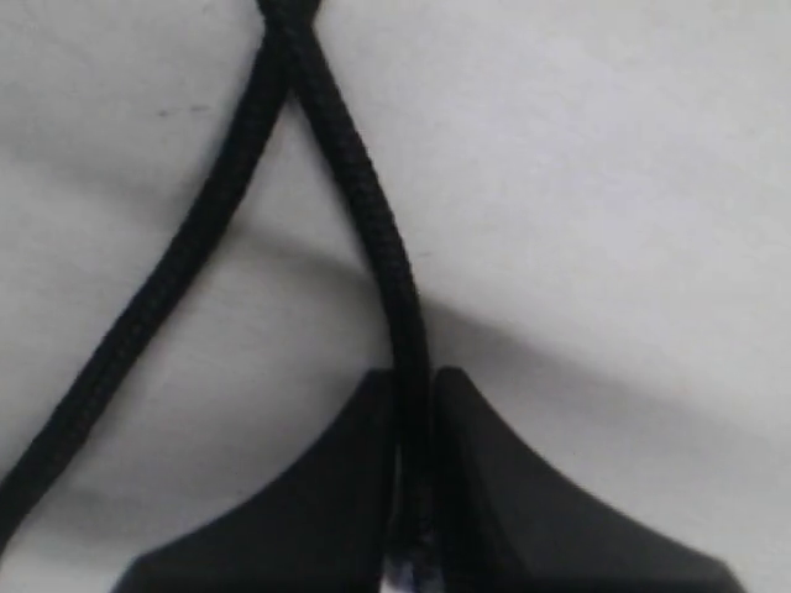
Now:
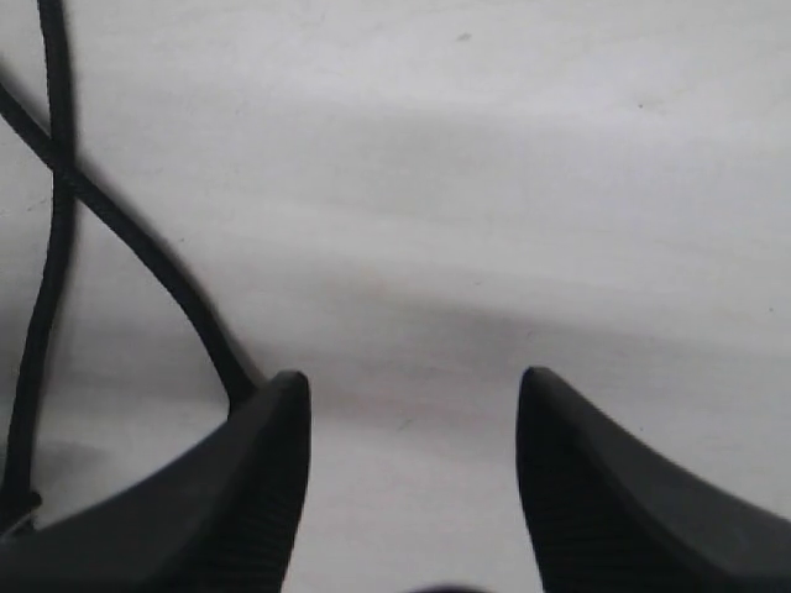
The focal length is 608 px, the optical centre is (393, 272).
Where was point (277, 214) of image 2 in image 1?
[631, 246]
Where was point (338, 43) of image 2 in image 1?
out of view
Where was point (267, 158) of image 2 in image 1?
[661, 153]
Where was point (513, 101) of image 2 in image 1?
out of view
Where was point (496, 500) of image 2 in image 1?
out of view
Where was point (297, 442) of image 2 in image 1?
on the gripper
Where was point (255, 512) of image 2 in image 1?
on the gripper
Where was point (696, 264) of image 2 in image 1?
out of view
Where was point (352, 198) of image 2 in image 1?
[745, 255]
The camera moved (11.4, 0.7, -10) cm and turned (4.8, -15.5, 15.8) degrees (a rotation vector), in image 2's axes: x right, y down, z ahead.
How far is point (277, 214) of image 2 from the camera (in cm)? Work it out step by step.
Match in image 1: (631, 246)
Lens distortion: small
Without the rotation = (631, 246) rotated by (-4.8, 15.5, -15.8) degrees = (832, 198)
Parallax in x = 832 - 277 = 555 px
Pixels from centre = 832 - 393 = 439 px
Depth = (focal length · move right - pixels from centre · move ahead) / parallax = (608 · 11.4 - 439 · (-10)) / 555 = (6931.2 - (-4390)) / 555 = 11321.2 / 555 = 20.4 cm
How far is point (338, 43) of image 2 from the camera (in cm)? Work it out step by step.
Match in image 1: out of view, so can't triangulate
Depth by eye ≈ 19.3 cm
